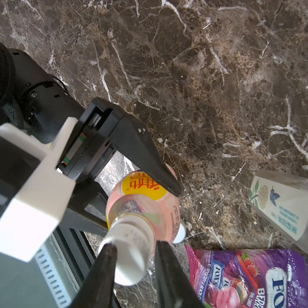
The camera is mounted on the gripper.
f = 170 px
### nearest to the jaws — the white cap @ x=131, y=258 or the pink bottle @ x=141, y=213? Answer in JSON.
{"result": "white cap"}

